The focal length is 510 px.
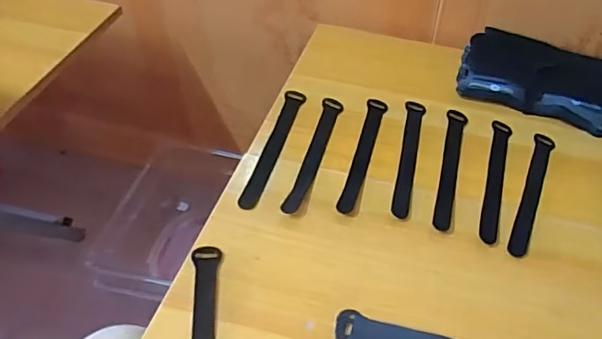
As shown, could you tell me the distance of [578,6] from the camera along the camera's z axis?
0.651m

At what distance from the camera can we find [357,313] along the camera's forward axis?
1.503ft

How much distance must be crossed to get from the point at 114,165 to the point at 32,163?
179 millimetres

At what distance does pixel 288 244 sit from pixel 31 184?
1.046 metres

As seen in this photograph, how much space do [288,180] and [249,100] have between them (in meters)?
0.440

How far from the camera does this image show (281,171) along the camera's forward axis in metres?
0.580

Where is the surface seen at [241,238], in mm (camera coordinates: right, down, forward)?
(-57, 68, 516)

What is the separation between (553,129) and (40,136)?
1.159m

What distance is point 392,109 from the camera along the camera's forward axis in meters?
0.646

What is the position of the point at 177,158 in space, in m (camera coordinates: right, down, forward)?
(-0.250, -0.023, 1.092)

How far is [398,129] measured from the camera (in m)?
0.621

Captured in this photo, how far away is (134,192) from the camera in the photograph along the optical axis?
0.978 meters

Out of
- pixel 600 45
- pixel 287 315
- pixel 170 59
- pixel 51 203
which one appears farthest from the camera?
pixel 51 203

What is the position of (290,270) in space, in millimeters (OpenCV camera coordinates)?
(-8, 96, 492)

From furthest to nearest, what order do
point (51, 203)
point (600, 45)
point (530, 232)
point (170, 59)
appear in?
point (51, 203) > point (170, 59) > point (600, 45) > point (530, 232)

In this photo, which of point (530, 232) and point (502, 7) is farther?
point (502, 7)

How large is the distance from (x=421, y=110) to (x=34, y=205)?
3.569 feet

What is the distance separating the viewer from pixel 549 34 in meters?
0.687

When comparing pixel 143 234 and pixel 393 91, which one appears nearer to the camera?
pixel 393 91

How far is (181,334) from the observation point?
1.485 ft

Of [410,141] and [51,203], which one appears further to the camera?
[51,203]

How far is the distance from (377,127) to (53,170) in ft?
3.283

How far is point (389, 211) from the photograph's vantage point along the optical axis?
0.538m
